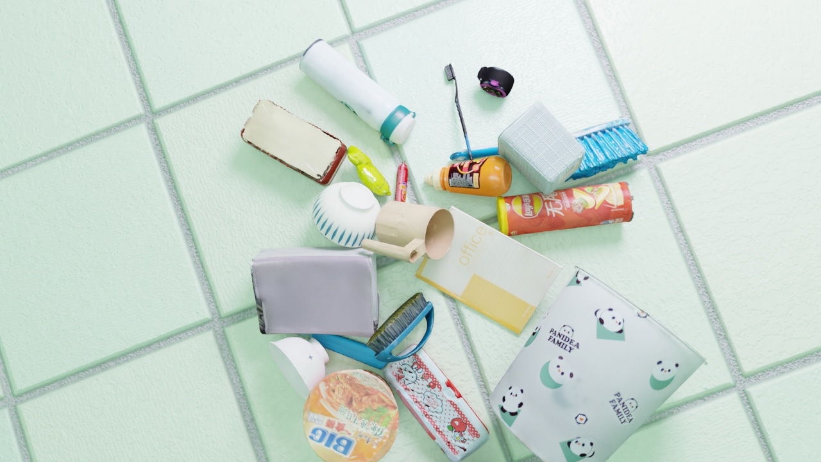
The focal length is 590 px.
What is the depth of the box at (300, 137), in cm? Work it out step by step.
Edge pixels: (248, 118), (338, 167)
True span across the line of sight ≈ 17.8 cm
Span in the image = √((338 - 248)² + (167 - 118)²) = 102 px
Distance = focal length × true span / span in the image = 590 × 17.8 / 102 = 103.0 cm
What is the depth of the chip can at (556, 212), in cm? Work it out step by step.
Edge pixels: (497, 216), (632, 200)
True span across the line of sight ≈ 22.8 cm
Span in the image = √((632 - 497)² + (216 - 200)²) = 136 px
Distance = focal length × true span / span in the image = 590 × 22.8 / 136 = 98.9 cm
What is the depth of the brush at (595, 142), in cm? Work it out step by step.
Edge pixels: (450, 159), (630, 121)
True span across the line of sight ≈ 31.4 cm
Span in the image = √((630 - 450)² + (159 - 121)²) = 184 px
Distance = focal length × true span / span in the image = 590 × 31.4 / 184 = 100.7 cm
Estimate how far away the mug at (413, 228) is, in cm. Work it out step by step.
Edge pixels: (362, 240), (452, 239)
True span across the line of sight ≈ 14.5 cm
Span in the image = √((452 - 362)² + (240 - 239)²) = 90 px
Distance = focal length × true span / span in the image = 590 × 14.5 / 90 = 95.1 cm
